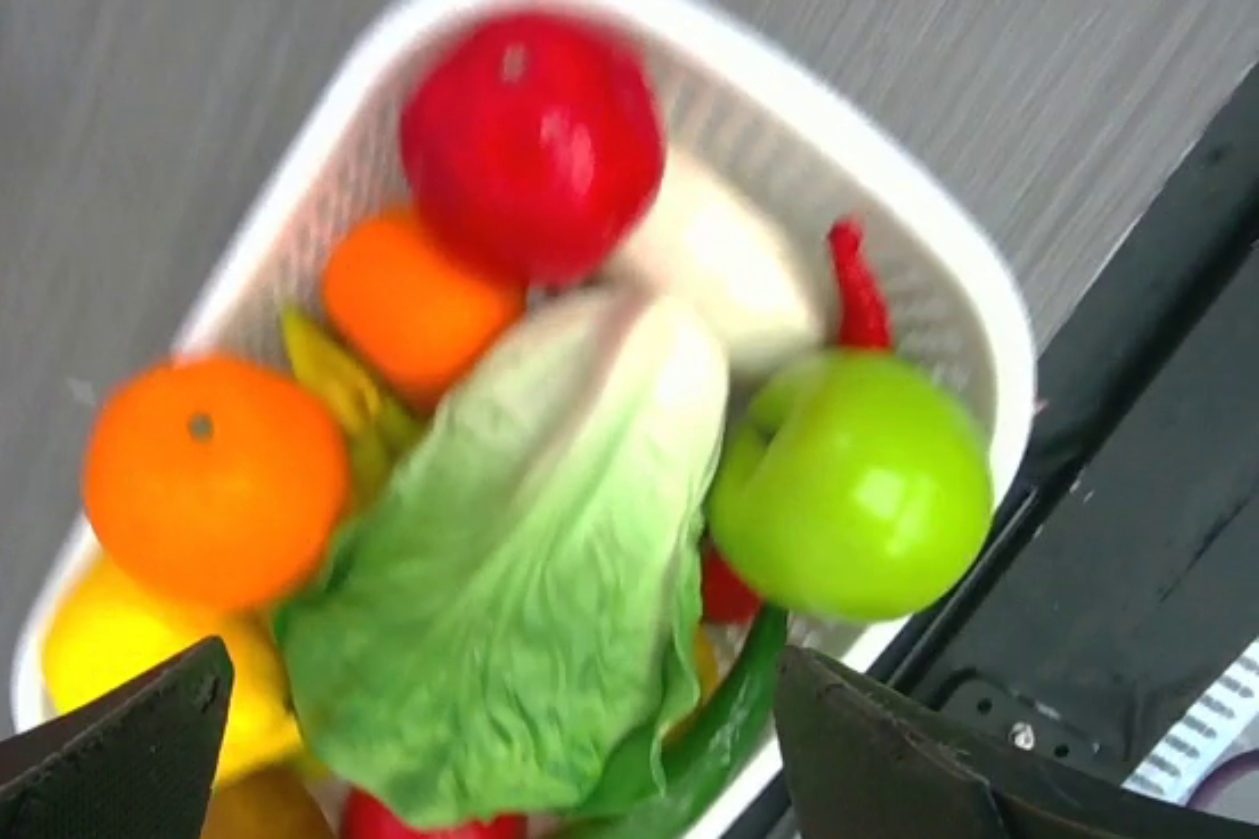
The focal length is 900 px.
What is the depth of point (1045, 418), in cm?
35.7
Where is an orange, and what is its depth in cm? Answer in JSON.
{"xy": [215, 479], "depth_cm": 23.9}
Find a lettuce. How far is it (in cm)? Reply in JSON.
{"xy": [530, 566], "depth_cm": 25.0}
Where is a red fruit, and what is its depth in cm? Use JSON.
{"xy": [530, 133], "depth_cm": 22.7}
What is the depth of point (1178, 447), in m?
0.348
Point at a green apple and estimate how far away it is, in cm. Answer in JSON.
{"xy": [849, 486], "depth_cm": 23.7}
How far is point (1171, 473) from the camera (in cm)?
35.1
